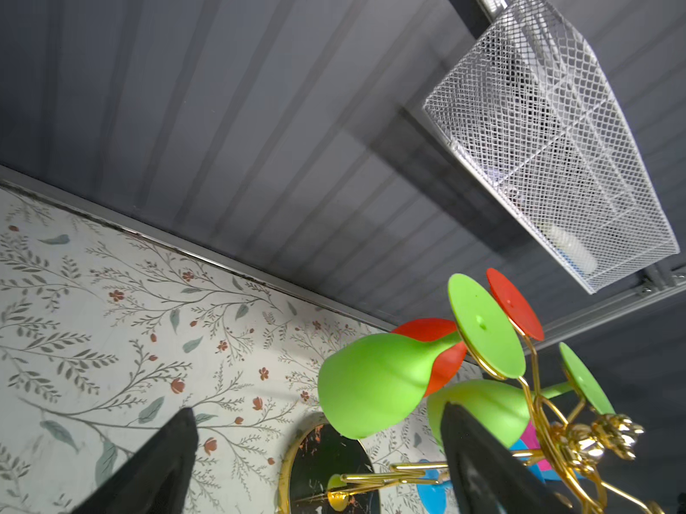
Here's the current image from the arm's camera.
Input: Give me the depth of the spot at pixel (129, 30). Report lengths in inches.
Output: 10.6 in
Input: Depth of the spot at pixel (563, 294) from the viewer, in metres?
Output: 0.738 m
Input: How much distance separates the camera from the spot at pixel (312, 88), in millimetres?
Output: 331 mm
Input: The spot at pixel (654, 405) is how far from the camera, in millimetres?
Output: 676 mm
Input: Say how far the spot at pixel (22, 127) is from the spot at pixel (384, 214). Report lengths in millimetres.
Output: 486 mm
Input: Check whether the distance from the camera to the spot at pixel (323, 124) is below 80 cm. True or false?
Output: True
